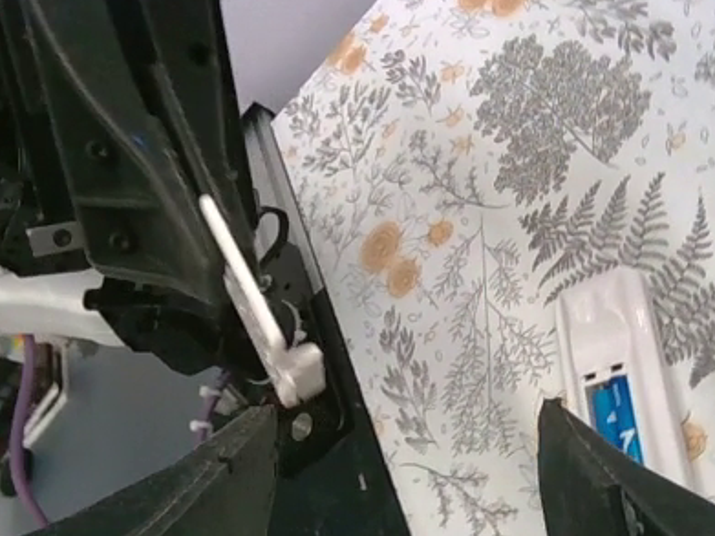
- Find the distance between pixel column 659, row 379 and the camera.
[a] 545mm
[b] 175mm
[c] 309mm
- [c]
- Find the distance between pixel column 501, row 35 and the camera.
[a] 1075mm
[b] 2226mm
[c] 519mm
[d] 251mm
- [c]
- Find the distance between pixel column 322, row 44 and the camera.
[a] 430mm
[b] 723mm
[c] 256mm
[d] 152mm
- [b]
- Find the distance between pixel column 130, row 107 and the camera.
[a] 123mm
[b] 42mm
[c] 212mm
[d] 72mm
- [c]
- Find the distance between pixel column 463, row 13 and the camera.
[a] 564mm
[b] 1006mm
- [a]
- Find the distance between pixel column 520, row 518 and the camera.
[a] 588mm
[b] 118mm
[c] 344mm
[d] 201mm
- [c]
